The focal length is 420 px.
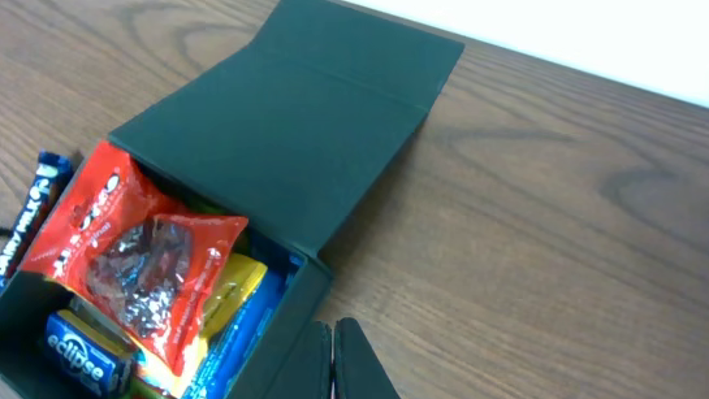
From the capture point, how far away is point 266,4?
44.8 cm

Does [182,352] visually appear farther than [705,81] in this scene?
No

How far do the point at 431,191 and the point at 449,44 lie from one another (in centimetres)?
14.6

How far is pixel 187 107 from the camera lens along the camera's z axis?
1.164 feet

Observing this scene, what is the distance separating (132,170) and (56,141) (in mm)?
192

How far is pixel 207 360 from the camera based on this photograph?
293 millimetres

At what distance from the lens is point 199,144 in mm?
326

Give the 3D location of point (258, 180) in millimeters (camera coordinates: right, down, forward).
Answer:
(-71, -14, 306)

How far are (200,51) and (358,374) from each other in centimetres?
44.9

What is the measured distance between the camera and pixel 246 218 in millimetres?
281

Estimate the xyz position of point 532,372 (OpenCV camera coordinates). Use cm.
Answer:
(12.5, 12.2, 30.5)

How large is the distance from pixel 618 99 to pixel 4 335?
52.9cm

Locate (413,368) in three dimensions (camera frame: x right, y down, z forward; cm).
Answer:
(4.3, 12.5, 31.6)

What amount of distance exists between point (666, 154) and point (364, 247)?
0.245m

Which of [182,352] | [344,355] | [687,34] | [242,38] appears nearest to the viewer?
[344,355]

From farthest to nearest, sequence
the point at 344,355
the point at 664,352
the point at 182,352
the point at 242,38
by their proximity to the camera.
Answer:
the point at 242,38
the point at 664,352
the point at 182,352
the point at 344,355

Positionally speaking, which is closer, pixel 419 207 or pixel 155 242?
pixel 155 242

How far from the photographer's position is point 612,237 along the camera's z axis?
12.85 inches

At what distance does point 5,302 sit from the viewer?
0.977 ft

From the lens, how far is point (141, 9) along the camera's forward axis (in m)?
0.474

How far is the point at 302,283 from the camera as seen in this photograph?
0.280 m

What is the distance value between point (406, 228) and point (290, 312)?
0.121 meters

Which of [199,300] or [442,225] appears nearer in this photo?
[199,300]
